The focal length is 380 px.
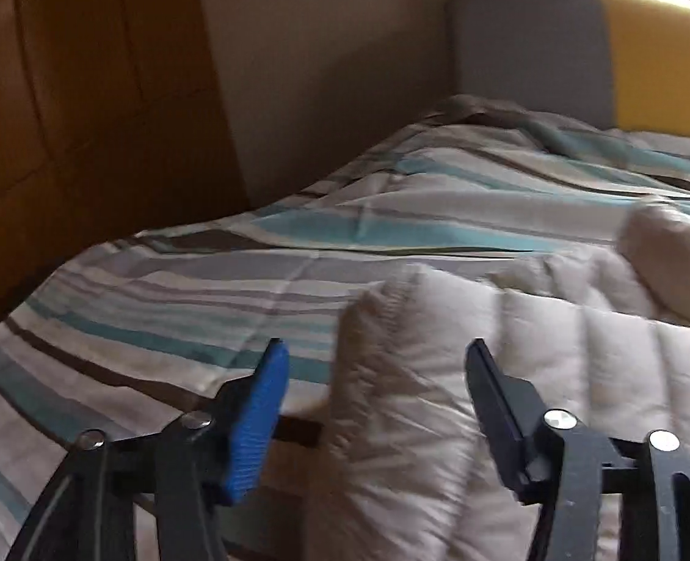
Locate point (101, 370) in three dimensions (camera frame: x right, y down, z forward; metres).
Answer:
(-0.234, 0.088, 0.300)

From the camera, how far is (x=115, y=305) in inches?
15.17

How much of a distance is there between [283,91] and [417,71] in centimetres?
51.1

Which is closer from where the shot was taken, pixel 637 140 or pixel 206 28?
pixel 637 140

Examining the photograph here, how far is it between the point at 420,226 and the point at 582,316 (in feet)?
0.960

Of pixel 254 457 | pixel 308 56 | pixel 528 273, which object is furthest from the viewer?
pixel 308 56

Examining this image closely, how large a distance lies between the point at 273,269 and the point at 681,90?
2.974 feet

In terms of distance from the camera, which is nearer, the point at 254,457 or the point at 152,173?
the point at 254,457

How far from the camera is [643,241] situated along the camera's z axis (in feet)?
0.722

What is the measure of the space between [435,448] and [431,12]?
1.145 m

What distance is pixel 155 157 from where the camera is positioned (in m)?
1.133

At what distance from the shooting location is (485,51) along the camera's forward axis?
67.6 centimetres

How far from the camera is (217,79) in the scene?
51.57 inches

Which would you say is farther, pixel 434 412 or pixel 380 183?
pixel 380 183

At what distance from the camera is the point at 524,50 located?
25.02 inches

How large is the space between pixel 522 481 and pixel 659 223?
0.265 meters

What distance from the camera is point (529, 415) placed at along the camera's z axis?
7.5 cm

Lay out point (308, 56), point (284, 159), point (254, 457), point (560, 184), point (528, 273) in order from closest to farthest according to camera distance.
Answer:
point (254, 457) < point (528, 273) < point (560, 184) < point (308, 56) < point (284, 159)

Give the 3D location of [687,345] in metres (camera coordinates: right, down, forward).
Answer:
(0.170, 0.037, 0.130)

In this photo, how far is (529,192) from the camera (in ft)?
1.549

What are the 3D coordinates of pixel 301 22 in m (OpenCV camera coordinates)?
(-0.168, -0.858, 1.054)

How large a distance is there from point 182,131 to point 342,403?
4.430ft

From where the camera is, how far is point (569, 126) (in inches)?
24.69
